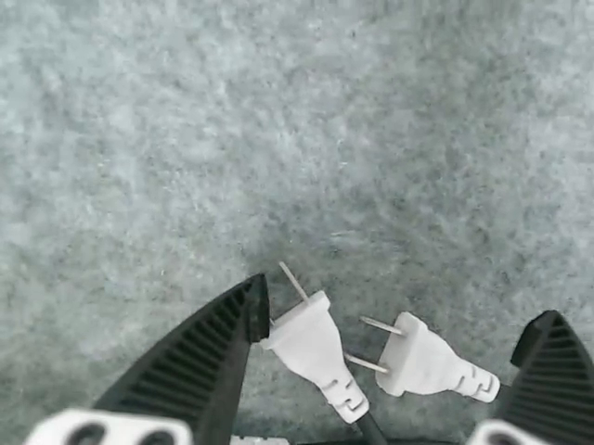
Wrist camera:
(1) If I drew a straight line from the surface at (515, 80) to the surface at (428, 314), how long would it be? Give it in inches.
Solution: approximately 3 inches
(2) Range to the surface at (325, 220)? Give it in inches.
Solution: approximately 6 inches
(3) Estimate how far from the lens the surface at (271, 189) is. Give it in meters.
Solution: approximately 0.14 meters
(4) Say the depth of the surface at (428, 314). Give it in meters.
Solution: approximately 0.15 meters
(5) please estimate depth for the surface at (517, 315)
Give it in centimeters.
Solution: approximately 15 centimeters
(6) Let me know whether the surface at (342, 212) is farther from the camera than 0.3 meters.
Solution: no
